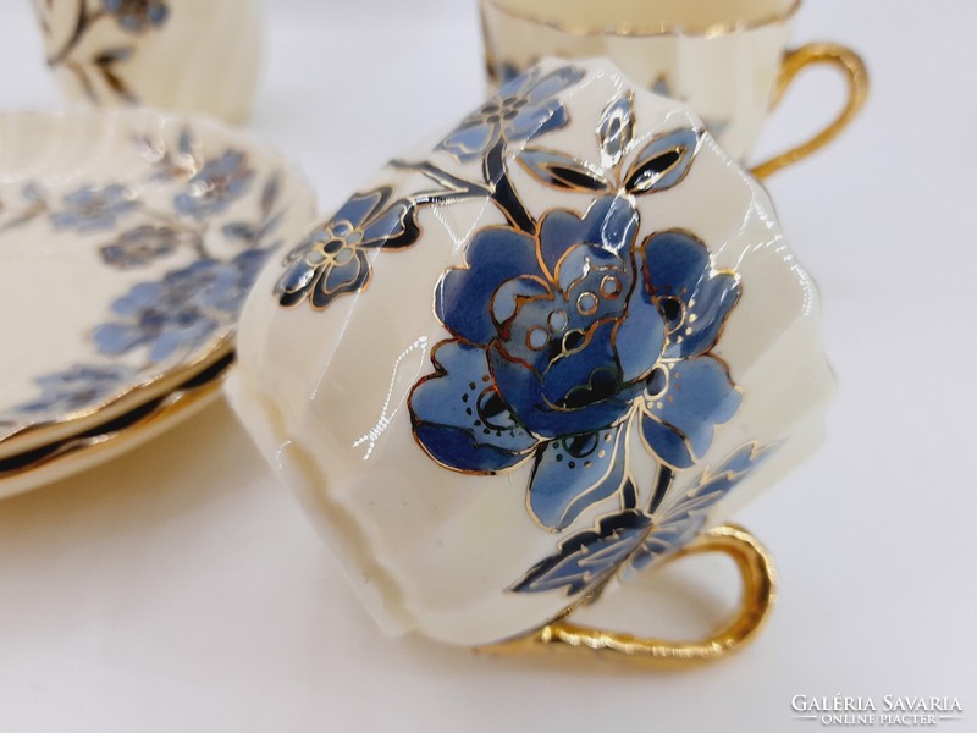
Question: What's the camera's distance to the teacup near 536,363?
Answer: 13.0 centimetres

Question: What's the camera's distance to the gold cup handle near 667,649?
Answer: 14.7 centimetres

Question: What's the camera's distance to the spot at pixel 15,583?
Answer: 15.8 centimetres

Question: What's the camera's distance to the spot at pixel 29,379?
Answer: 17.4 centimetres

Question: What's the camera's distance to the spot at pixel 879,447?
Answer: 17.8 centimetres

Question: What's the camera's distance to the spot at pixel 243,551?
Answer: 16.3 centimetres

